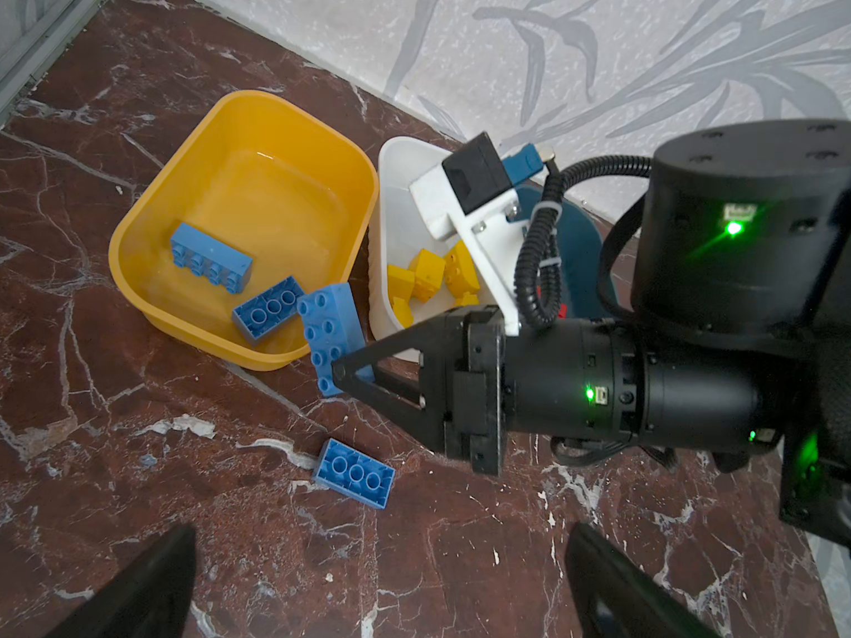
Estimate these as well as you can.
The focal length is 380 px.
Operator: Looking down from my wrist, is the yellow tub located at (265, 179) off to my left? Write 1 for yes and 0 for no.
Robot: 1
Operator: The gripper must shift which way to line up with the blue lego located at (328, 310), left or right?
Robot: To reach the blue lego located at (328, 310), the hand has to go left.
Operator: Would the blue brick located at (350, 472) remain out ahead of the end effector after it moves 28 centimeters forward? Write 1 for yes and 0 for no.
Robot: 0
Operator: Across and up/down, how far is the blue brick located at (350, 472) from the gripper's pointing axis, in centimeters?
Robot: The alignment correction needed for the blue brick located at (350, 472) in the gripper frame is 2.2 centimeters left and 15.1 centimeters down.
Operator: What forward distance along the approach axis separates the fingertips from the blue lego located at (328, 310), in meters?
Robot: Ignoring sideways offset, the blue lego located at (328, 310) is ahead of the fingertips along the approach axis by 0.153 meters.
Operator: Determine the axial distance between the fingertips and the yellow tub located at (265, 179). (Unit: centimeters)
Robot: The forward distance from the fingertips along the gripper's pointing direction to the yellow tub located at (265, 179) is 37.1 centimeters.
